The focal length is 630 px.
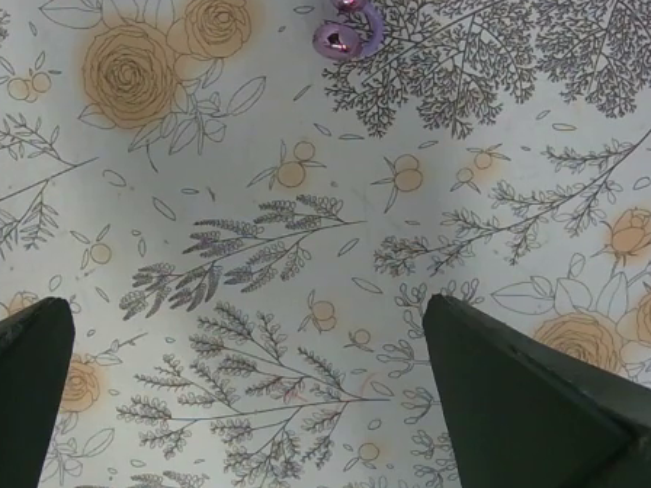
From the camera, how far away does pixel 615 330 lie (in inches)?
10.96

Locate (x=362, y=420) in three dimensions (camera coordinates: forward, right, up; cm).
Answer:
(28.5, 1.5, -7.8)

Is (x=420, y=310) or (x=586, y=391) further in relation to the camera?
(x=420, y=310)

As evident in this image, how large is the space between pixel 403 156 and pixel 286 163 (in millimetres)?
47

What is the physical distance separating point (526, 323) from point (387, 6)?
0.468ft

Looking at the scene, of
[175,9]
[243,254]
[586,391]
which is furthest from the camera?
[243,254]

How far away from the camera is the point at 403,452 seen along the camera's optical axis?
28.9 centimetres

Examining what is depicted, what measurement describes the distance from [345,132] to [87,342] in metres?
0.146

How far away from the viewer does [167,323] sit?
272 mm

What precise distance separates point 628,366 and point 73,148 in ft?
0.829

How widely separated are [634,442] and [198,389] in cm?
22.9

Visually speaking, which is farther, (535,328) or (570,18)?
(535,328)

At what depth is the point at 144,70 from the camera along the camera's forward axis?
249 mm

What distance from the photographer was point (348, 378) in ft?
0.918

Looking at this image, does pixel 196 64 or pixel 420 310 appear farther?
pixel 420 310

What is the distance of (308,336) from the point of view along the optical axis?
0.904 feet

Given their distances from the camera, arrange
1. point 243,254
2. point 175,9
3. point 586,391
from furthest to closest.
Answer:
point 243,254 > point 175,9 > point 586,391

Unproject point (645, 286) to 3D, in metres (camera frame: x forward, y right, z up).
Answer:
(0.275, 0.130, -0.017)

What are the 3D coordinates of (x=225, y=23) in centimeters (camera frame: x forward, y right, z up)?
(24.6, -4.0, 8.8)

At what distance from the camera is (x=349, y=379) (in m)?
0.280

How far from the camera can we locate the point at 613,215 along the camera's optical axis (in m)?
0.268

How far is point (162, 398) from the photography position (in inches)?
11.02

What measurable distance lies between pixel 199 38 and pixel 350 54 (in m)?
0.061
